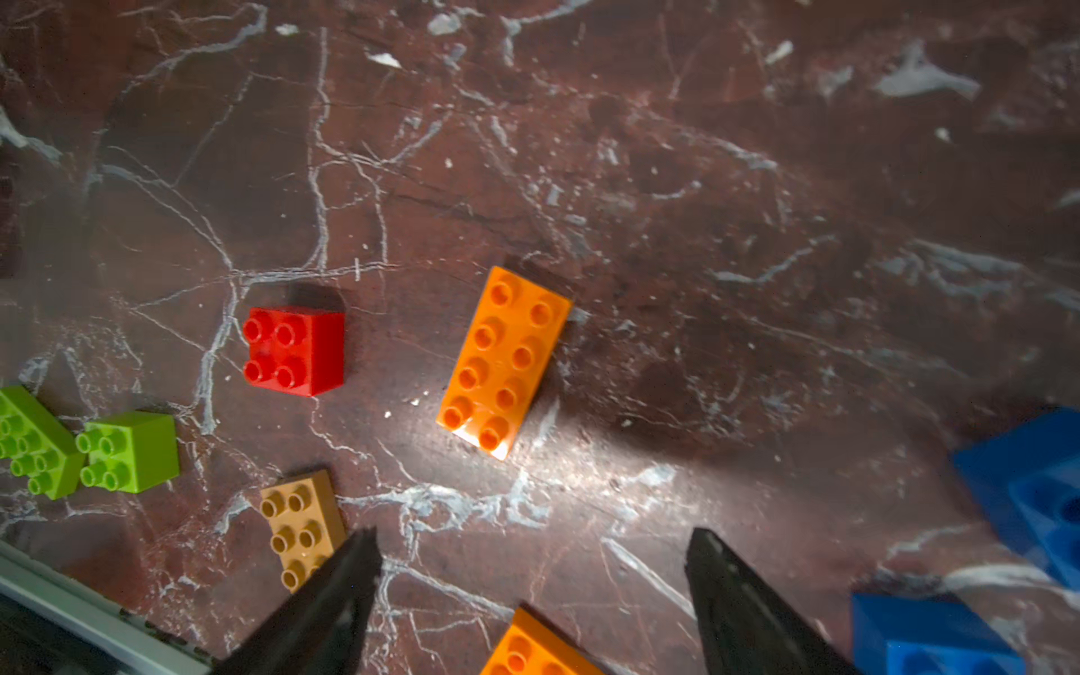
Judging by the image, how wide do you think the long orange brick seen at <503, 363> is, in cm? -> 3.3 centimetres.
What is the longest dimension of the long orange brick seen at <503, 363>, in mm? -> 62 millimetres.
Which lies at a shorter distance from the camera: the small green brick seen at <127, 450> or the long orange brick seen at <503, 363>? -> The long orange brick.
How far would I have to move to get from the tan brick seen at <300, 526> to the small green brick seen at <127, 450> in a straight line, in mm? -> 96 millimetres.
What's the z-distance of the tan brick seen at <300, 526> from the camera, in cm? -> 17.5 centimetres.
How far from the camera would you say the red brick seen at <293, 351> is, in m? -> 0.155 metres.
